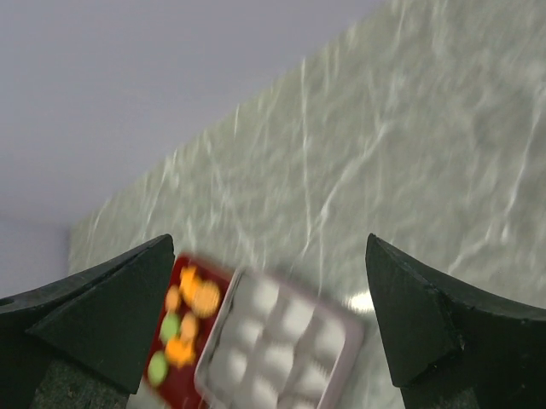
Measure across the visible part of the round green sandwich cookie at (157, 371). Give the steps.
True span ~ 5.4 cm
Endpoints: (157, 352), (157, 385)
Span in the image = 385 - 352 = 33 px
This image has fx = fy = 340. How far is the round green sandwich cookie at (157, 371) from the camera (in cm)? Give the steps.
Distance from the camera = focal length * true span / span in the image = 340 * 5.4 / 33 = 55.6 cm
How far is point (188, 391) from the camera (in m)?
0.539
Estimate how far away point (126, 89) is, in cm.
56.4
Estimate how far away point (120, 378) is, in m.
0.102
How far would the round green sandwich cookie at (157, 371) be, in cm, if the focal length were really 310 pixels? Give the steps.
Distance from the camera = focal length * true span / span in the image = 310 * 5.4 / 33 = 50.7 cm
